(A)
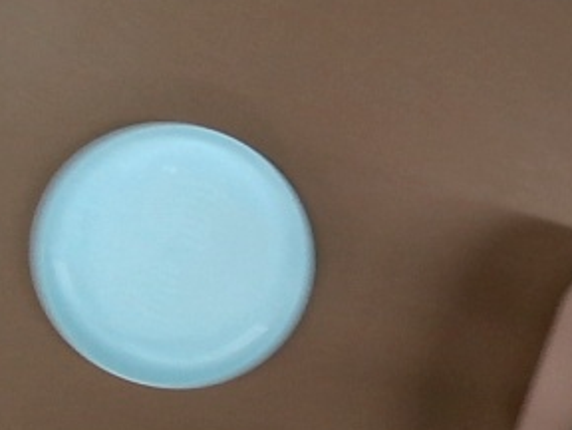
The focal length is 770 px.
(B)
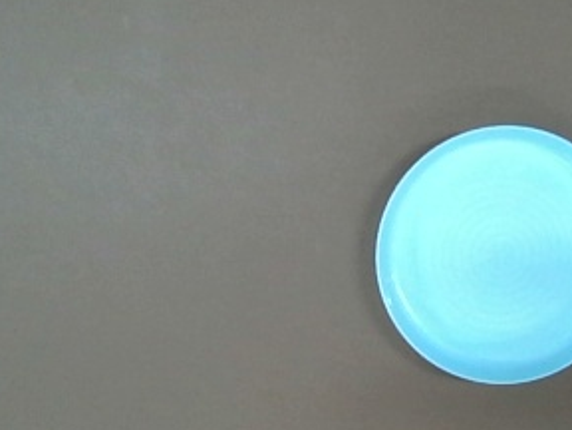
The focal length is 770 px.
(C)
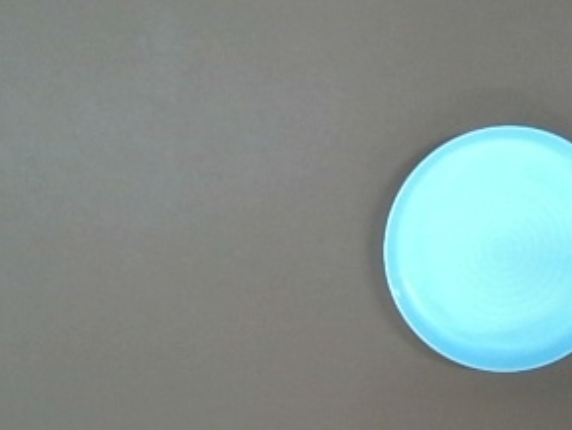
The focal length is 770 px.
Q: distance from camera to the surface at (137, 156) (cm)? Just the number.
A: 62.2
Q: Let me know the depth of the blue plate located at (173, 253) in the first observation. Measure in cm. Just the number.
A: 56.7
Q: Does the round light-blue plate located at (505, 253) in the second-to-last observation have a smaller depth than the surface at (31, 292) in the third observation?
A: Yes.
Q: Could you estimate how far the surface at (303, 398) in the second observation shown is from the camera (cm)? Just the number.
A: 57.5
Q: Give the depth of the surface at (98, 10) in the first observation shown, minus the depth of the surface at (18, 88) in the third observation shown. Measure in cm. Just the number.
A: -8.3
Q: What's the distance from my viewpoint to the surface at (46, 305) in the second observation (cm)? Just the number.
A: 59.5
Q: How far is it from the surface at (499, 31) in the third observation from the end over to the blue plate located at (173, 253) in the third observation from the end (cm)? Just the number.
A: 29.1
